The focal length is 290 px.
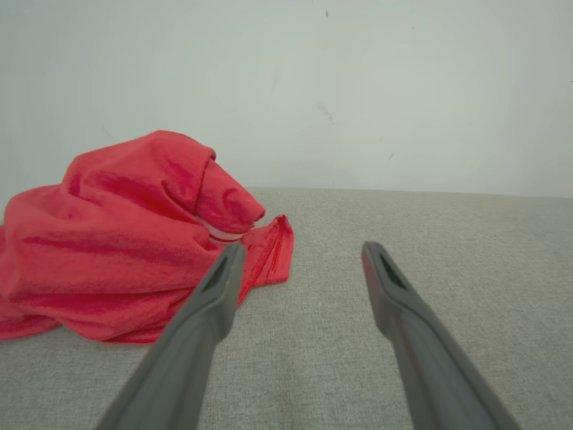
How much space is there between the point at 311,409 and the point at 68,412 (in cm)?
13.0

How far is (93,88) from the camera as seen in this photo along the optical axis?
0.51 meters

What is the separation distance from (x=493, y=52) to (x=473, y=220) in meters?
0.42

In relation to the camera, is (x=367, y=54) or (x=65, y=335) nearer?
(x=65, y=335)

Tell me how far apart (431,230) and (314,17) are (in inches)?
15.89

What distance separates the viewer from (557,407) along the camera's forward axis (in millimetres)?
165

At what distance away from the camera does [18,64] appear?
1.557 feet

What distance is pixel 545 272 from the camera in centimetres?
26.2

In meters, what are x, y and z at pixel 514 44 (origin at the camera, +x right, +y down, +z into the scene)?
(0.447, -0.334, 0.533)

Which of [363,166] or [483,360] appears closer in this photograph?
[483,360]

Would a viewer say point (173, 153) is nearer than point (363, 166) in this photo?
Yes

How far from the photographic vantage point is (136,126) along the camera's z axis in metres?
0.55

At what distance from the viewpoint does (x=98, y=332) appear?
0.17 meters

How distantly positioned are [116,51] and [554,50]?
83.3 centimetres

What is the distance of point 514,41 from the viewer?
529 mm

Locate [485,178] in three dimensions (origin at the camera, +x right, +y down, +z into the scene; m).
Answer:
(0.482, -0.089, 0.685)

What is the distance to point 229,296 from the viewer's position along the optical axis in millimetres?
83
